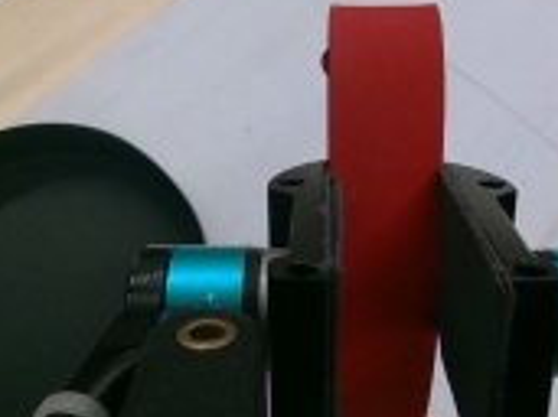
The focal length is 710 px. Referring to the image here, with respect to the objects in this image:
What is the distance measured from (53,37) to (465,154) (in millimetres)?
243

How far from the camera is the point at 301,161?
365mm

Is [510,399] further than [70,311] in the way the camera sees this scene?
No

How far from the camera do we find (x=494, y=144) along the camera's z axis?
0.370 metres

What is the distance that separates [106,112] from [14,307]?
4.30 inches

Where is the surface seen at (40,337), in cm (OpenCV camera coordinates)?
(-10.7, 5.8, 32.9)

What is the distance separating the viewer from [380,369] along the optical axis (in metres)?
0.105

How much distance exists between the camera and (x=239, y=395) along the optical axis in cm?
6.1

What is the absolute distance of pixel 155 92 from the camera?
0.379 metres

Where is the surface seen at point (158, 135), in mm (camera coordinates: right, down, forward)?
(-62, -38, 370)

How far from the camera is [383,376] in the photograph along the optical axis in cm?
10.5

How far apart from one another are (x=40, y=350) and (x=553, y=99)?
0.292 m

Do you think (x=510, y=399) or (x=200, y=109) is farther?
(x=200, y=109)

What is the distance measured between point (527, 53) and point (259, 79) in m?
0.152

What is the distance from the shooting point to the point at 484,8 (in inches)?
15.93

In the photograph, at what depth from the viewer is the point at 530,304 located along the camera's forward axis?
0.227 ft

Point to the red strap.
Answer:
[380,239]
